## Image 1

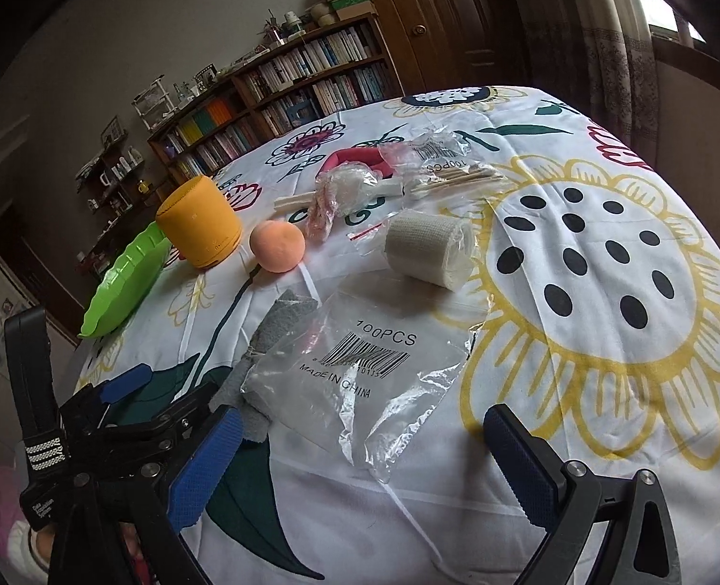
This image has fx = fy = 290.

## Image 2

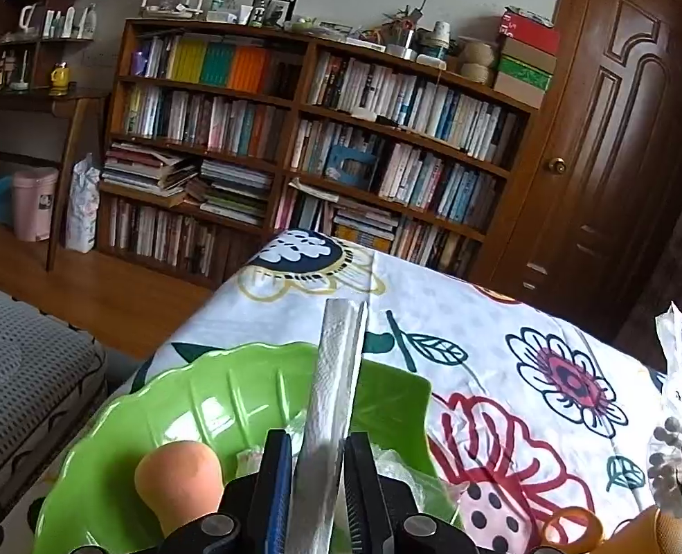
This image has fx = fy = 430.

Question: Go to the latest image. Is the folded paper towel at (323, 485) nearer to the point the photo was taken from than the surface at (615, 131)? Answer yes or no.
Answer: Yes

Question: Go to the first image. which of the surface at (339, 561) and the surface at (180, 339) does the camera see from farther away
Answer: The surface at (180, 339)

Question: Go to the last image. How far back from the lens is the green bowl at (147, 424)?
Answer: 16.8 centimetres

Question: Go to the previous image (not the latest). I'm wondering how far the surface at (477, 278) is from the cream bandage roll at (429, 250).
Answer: 3.7 centimetres

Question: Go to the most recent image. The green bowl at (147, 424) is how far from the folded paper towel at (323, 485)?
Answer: 10.2 centimetres

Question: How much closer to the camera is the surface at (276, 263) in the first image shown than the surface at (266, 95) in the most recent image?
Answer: 125.2 centimetres

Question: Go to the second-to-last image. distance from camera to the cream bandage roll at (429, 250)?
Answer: 13.8 centimetres

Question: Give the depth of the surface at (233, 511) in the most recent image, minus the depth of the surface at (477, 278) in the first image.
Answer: -7.2 centimetres

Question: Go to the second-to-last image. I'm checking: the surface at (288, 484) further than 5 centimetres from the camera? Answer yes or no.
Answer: Yes

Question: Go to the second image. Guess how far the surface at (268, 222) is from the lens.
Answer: 160.6 centimetres

